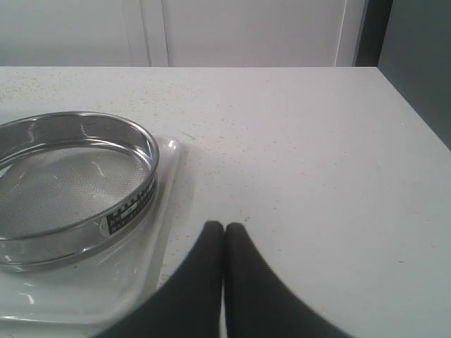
Question: From the wrist camera, does the sieve show up left or right of the gripper?
Answer: Left.

Question: Need depth of the sieve from the camera. In millimetres, please.
Answer: About 431mm.

